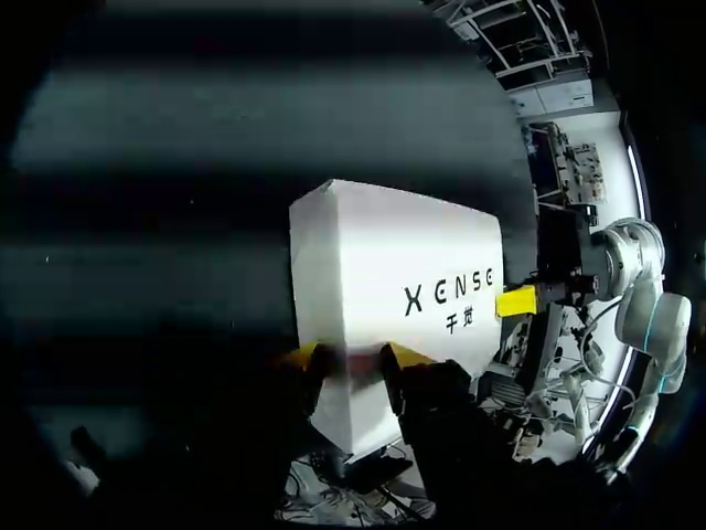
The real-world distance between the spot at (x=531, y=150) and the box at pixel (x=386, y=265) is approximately 408 centimeters.
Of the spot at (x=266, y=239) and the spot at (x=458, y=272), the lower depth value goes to the spot at (x=266, y=239).
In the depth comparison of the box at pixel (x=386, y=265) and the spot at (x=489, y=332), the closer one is the box at pixel (x=386, y=265).
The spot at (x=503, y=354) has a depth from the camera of 165 centimeters.
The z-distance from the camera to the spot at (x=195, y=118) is 9 centimeters.
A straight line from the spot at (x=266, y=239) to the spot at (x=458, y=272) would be 12 centimeters long.
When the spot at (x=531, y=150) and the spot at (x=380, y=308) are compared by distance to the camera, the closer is the spot at (x=380, y=308).
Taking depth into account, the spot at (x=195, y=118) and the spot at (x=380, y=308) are 14 centimeters apart.
